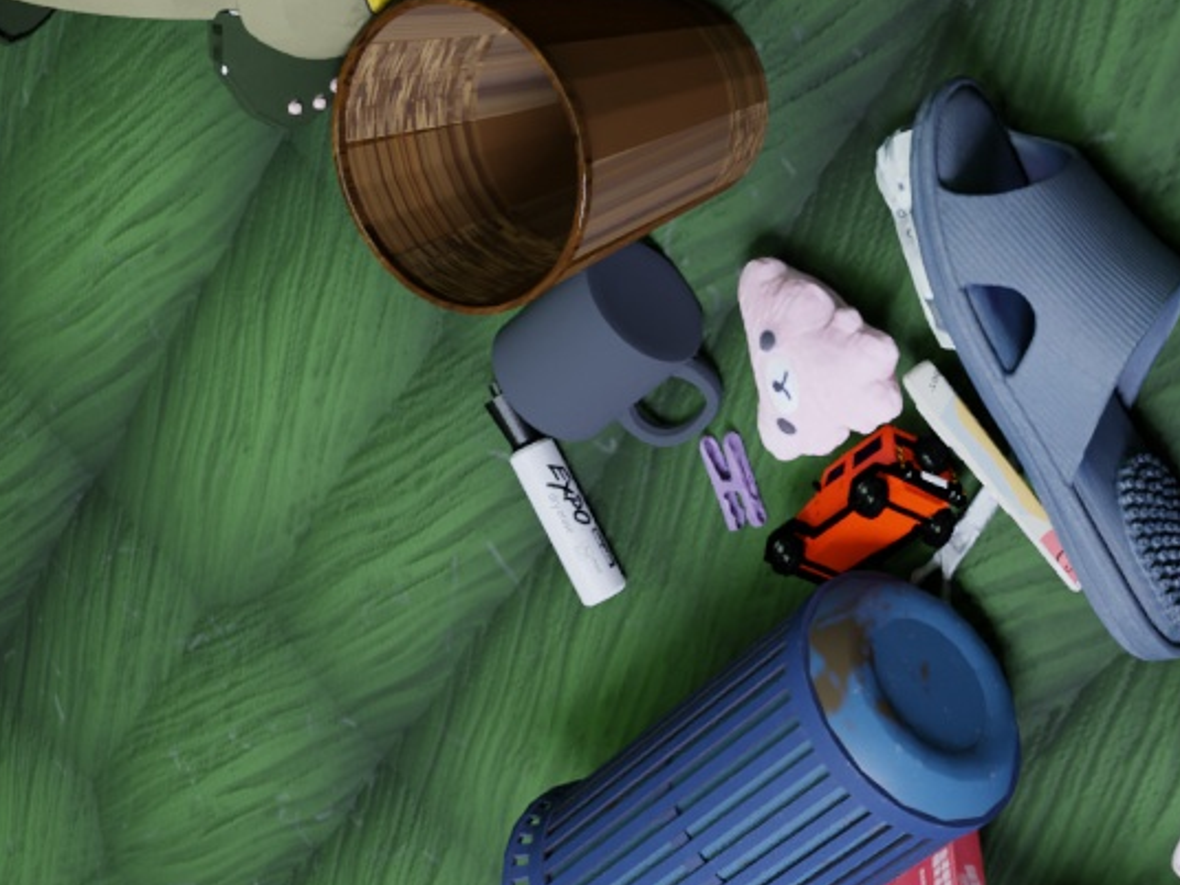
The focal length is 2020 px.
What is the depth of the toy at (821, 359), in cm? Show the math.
Edge pixels: (783, 261), (783, 462)
Physical size parallel to the image plane ≈ 9.2 cm
Size in pixels = 462 − 261 = 201 px
Depth = focal length × physical size ÷ size in pixels = 2020 × 9.2 ÷ 201 = 92.5 cm
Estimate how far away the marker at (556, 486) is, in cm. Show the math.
Edge pixels: (499, 391), (604, 603)
Physical size parallel to the image plane ≈ 12.4 cm
Size in pixels = √((604 − 499)² + (603 − 391)²) = 237 px
Depth = focal length × physical size ÷ size in pixels = 2020 × 12.4 ÷ 237 = 105.7 cm
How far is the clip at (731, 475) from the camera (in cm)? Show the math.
Edge pixels: (710, 434), (740, 530)
Physical size parallel to the image plane ≈ 5.0 cm
Size in pixels = √((740 − 710)² + (530 − 434)²) = 101 px
Depth = focal length × physical size ÷ size in pixels = 2020 × 5.0 ÷ 101 = 100.0 cm
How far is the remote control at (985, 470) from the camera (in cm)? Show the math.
Edge pixels: (909, 370), (1082, 586)
Physical size parallel to the image plane ≈ 12.2 cm
Size in pixels = √((1082 − 909)² + (586 − 370)²) = 277 px
Depth = focal length × physical size ÷ size in pixels = 2020 × 12.2 ÷ 277 = 89.0 cm
